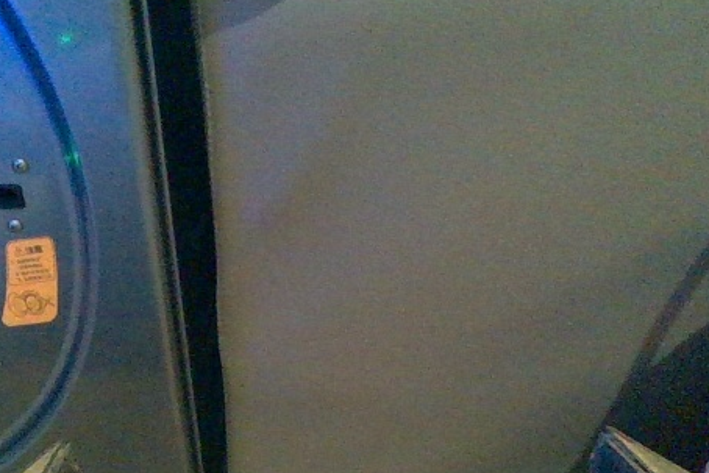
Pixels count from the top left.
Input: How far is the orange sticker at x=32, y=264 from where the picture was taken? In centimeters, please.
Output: 39.7 cm, roughly.
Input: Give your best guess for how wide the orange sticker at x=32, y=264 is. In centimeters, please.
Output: I'd say 3.4 cm.
